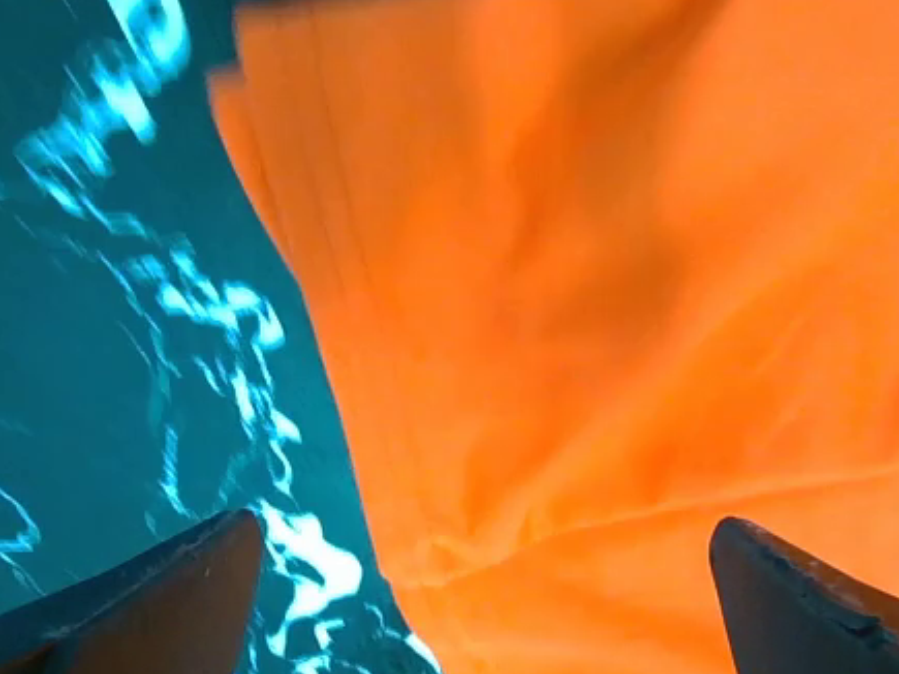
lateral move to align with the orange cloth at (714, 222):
5.1 centimeters to the right
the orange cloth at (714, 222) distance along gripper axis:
7.0 centimeters
